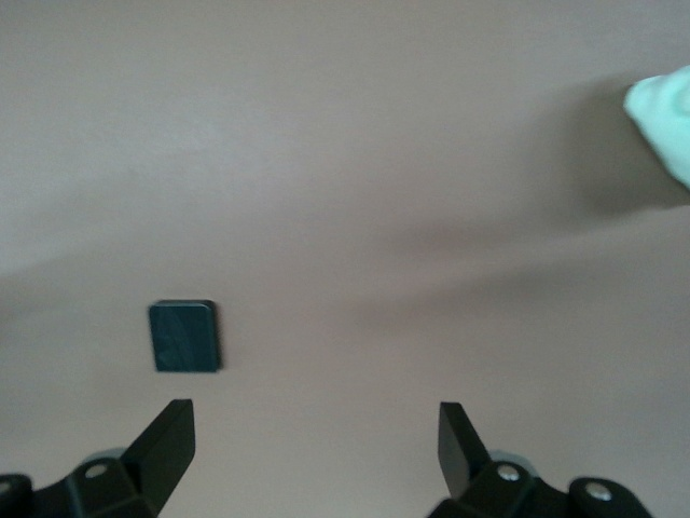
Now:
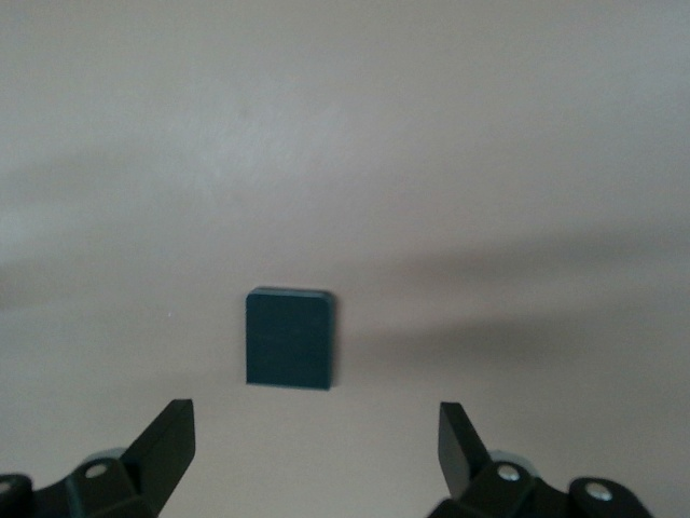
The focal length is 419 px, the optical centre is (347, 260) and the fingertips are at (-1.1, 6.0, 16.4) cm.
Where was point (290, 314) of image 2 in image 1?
[181, 319]
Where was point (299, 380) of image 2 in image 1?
[193, 367]
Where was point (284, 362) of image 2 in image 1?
[181, 354]
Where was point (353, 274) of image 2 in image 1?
[227, 287]
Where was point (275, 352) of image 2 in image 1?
[174, 348]
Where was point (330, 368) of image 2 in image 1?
[216, 356]
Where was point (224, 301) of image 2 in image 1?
[135, 312]
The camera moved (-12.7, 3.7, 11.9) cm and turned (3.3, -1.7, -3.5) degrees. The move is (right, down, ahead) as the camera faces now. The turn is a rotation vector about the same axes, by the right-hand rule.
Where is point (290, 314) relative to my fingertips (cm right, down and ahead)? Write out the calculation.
Match in image 1: (181, 319)
Lens distortion: small
Corrected for the turn = (181, 319) rotated by (-3.3, 1.7, 3.5) degrees = (190, 333)
Shift in x = 190 - 290 = -100 px
Pixels from centre = 190 - 347 = -157 px
Depth = (focal length * move right - pixels from centre * move ahead) / shift = (419 * (-12.7) - (-157) * 11.9) / (-100) = (-5321.3 - (-1868.3)) / (-100) = -3453 / (-100) = 34.5 cm
Right of the camera = (x - centre x) * depth / focal length = (290 - 347) * 34.5 / 419 = -4.7 cm
Down from the camera = (y - centre y) * depth / focal length = (314 - 260) * 34.5 / 419 = 4.4 cm
From the fingertips = (right, down, depth) - fingertips = (-4.7, 4.4, 34.5) - (-1.1, 6.0, 16.4) = (-3.6, -1.6, 18.1) cm
Is that point where the fingertips would close? no
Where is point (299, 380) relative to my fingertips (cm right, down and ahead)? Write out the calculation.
Match in image 1: (193, 367)
Lens distortion: small
Corrected for the turn = (193, 367) rotated by (-3.3, 1.7, 3.5) degrees = (198, 382)
Shift in x = 198 - 299 = -101 px
Pixels from centre = 198 - 347 = -149 px
Depth = (focal length * move right - pixels from centre * move ahead) / shift = (419 * (-12.7) - (-149) * 11.9) / (-101) = (-5321.3 - (-1773.1)) / (-101) = -3548.2 / (-101) = 35.1 cm
Right of the camera = (x - centre x) * depth / focal length = (299 - 347) * 35.1 / 419 = -4.0 cm
Down from the camera = (y - centre y) * depth / focal length = (380 - 260) * 35.1 / 419 = 10.1 cm
From the fingertips = (right, down, depth) - fingertips = (-4.0, 10.1, 35.1) - (-1.1, 6.0, 16.4) = (-2.9, 4.1, 18.7) cm
Is that point where the fingertips would close? no
